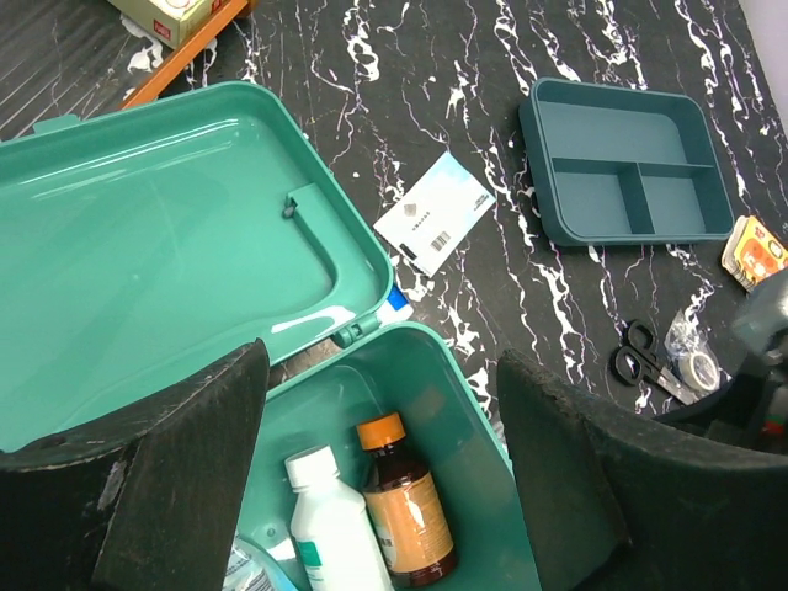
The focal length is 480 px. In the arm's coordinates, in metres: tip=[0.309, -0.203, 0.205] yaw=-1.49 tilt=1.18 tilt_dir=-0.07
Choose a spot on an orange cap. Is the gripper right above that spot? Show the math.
Orange cap: pixel (384, 430)
Where the gripper would land: (284, 401)
Error right in the picture: about 0.058 m
Error up in the picture: about -0.019 m
Picture right, in the arm's axes = (cos(yaw), sin(yaw)) = (cos(-1.49), sin(-1.49)) = (0.081, -0.997)
Picture up, in the arm's axes = (-sin(yaw), cos(yaw)) = (0.997, 0.081)
Move = error right * picture right + error up * picture up = 0.058 * (0.081, -0.997) + (-0.019) * (0.997, 0.081) = (-0.014, -0.059) m
New position = tip + move = (0.309, -0.203) + (-0.014, -0.059) = (0.295, -0.262) m
Distance to move = sqrt((-0.014)^2 + (-0.059)^2) = 0.061 m
Lined up (within 0.02 m)? 0.061 >= 0.02, so no
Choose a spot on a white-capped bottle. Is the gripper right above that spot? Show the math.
White-capped bottle: pixel (333, 532)
Where the gripper would land: (284, 401)
Error right in the picture: about 0.025 m
Error up in the picture: about -0.074 m
Picture right, in the arm's axes = (cos(yaw), sin(yaw)) = (cos(-1.49), sin(-1.49)) = (0.081, -0.997)
Picture up, in the arm's axes = (-sin(yaw), cos(yaw)) = (0.997, 0.081)
Move = error right * picture right + error up * picture up = 0.025 * (0.081, -0.997) + (-0.074) * (0.997, 0.081) = (-0.072, -0.031) m
New position = tip + move = (0.309, -0.203) + (-0.072, -0.031) = (0.237, -0.234) m
Distance to move = sqrt((-0.072)^2 + (-0.031)^2) = 0.078 m
Lined up (within 0.02 m)? 0.078 >= 0.02, so no
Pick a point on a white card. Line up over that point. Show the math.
White card: pixel (436, 214)
Where the gripper would land: (284, 401)
Error right in the picture: about 0.109 m
Error up in the picture: about 0.149 m
Picture right, in the arm's axes = (cos(yaw), sin(yaw)) = (cos(-1.49), sin(-1.49)) = (0.081, -0.997)
Picture up, in the arm's axes = (-sin(yaw), cos(yaw)) = (0.997, 0.081)
Move = error right * picture right + error up * picture up = 0.109 * (0.081, -0.997) + 0.149 * (0.997, 0.081) = (0.157, -0.097) m
New position = tip + move = (0.309, -0.203) + (0.157, -0.097) = (0.466, -0.300) m
Distance to move = sqrt(0.157^2 + (-0.097)^2) = 0.185 m
Lined up already (within 0.02 m)? 0.185 >= 0.02, so no
